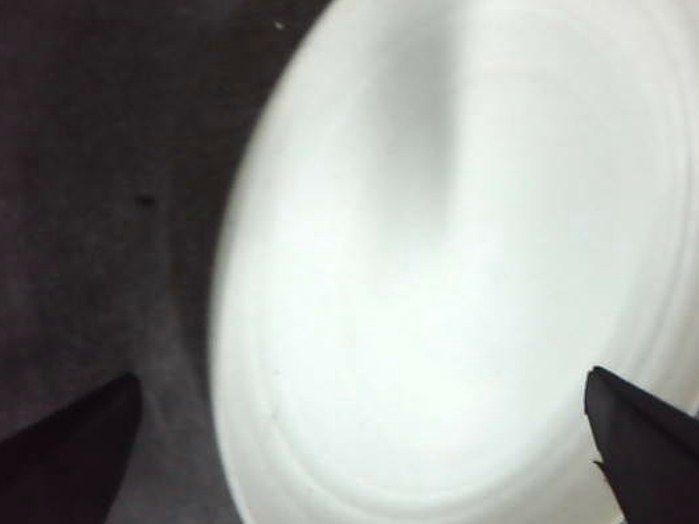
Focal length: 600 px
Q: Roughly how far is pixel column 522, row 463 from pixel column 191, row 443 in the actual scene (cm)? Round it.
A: Approximately 12 centimetres
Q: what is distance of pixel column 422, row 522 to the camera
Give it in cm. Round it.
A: Approximately 19 centimetres
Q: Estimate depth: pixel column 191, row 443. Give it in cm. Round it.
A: Approximately 15 centimetres
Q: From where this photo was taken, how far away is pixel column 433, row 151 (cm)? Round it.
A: Approximately 16 centimetres
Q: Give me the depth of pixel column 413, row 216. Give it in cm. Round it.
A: Approximately 16 centimetres
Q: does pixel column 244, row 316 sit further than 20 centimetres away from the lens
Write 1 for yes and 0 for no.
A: 0
